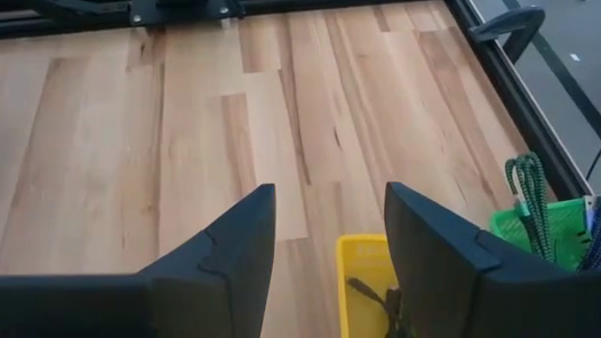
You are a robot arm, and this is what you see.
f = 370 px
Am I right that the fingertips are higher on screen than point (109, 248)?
yes
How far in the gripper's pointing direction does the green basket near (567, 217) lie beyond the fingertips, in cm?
16.6 centimetres
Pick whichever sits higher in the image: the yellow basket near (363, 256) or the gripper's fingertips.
the gripper's fingertips
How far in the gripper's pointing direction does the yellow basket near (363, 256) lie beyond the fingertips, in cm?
15.0 centimetres
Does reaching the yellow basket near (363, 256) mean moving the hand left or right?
right
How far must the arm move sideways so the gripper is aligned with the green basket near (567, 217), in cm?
21.3 centimetres right
